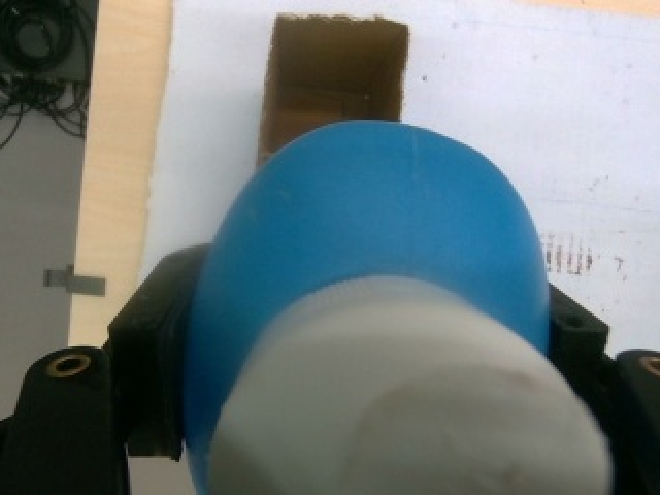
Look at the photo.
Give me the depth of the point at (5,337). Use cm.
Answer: approx. 110.9 cm
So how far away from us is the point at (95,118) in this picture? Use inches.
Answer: approx. 18.9 in
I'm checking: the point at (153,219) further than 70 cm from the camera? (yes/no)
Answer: no
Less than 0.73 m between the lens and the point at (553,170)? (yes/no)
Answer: yes
